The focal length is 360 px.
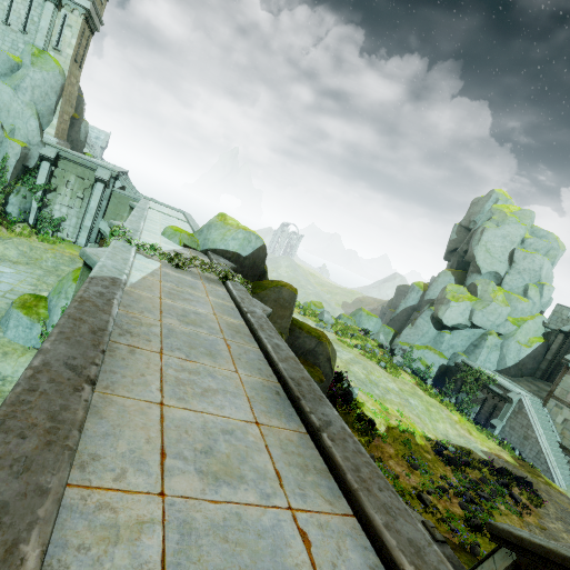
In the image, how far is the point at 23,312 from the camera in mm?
11311

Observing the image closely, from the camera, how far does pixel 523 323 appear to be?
1364 inches

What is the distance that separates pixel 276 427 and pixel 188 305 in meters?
4.12

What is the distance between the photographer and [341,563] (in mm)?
3225

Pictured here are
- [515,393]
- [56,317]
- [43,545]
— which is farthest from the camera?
[515,393]

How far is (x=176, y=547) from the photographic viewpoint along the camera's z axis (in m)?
2.65

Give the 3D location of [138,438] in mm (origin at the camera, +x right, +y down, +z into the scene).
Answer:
(-1495, 1550, 3502)

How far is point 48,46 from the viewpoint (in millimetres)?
21586

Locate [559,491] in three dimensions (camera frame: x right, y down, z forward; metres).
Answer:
(17.02, 12.91, 23.81)

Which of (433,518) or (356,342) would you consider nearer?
(433,518)

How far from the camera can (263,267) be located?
1701 centimetres

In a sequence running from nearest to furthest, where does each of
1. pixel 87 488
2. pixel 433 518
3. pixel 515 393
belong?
pixel 87 488 → pixel 433 518 → pixel 515 393

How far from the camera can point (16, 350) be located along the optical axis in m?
11.0

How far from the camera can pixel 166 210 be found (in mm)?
27035

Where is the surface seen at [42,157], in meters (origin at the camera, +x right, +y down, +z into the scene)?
(-16.09, -8.47, 22.25)

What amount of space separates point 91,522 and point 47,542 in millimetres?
484

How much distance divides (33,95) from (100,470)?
1053 inches

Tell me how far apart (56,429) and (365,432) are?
1791 cm

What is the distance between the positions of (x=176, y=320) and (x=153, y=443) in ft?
11.6

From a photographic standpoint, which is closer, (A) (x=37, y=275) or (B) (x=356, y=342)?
(A) (x=37, y=275)

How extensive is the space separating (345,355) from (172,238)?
56.9 feet

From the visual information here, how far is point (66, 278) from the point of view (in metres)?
12.4
